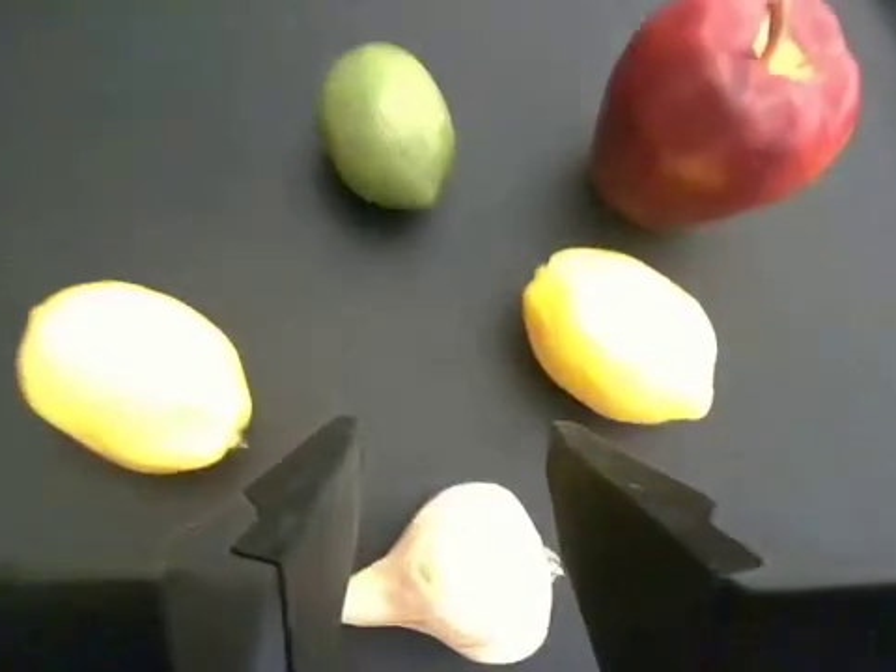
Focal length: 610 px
> Gripper yanks the red apple sideways, camera view: which way does it go, left or right?
left
> If you faced the camera, which of your ears, right or left, would be nearer to the lemon?
left
